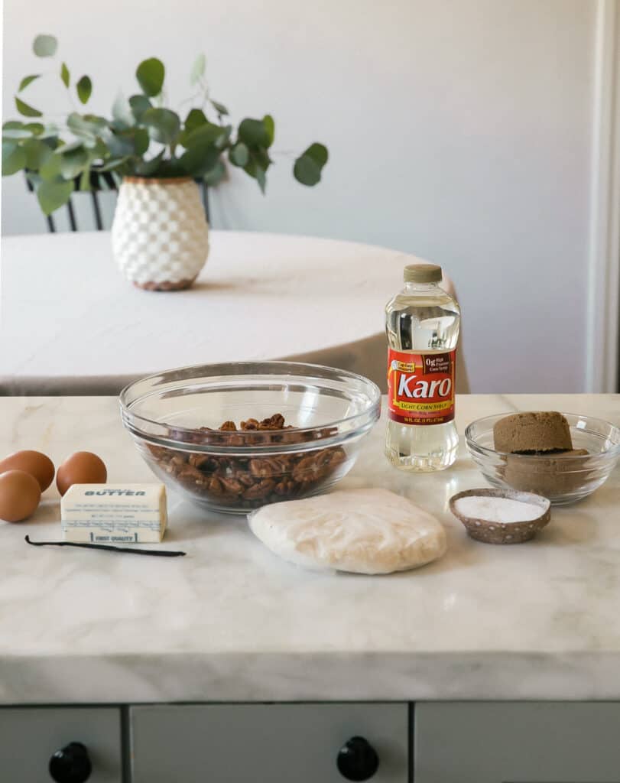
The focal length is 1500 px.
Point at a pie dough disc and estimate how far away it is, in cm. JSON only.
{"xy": [352, 531], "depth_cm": 123.2}
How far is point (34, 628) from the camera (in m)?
1.14
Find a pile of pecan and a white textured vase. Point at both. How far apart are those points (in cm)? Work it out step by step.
Pile of pecan: pixel (250, 469), depth ≈ 129.7 cm
White textured vase: pixel (160, 232), depth ≈ 242.4 cm
Offset in the image plane ≈ 37.6 cm
Depth offset = 242.4 - 129.7 = 112.7 cm
Total distance = √(offset in the image plane² + depth offset²) = √(37.6² + 112.7²) = 118.8 cm
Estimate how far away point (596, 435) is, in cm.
144.6
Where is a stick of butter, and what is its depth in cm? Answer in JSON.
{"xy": [115, 513], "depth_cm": 127.3}
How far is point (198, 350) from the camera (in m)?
2.12
